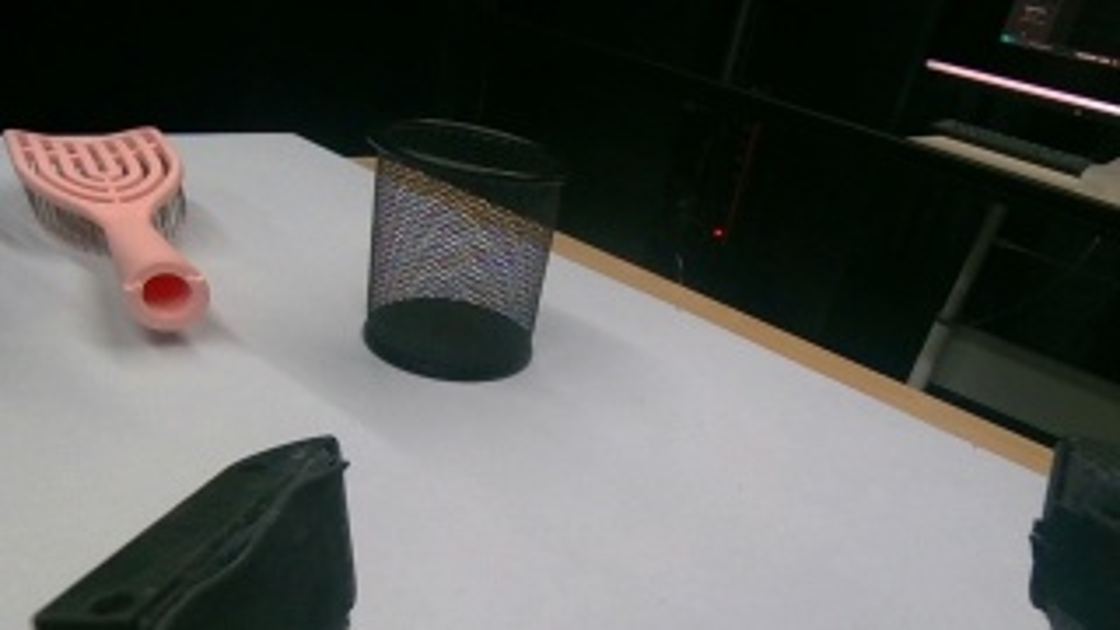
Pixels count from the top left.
Operator: Judging by the image, how wide do you think the cup is, in cm? No need to be exact. Digits only.
Robot: 8
Operator: How far away from the viewer does the brush sit, in cm? No need to be exact. Digits only.
Robot: 36
Operator: How long does the cup measure from end to end, in cm? No need to be exact. Digits only.
Robot: 13
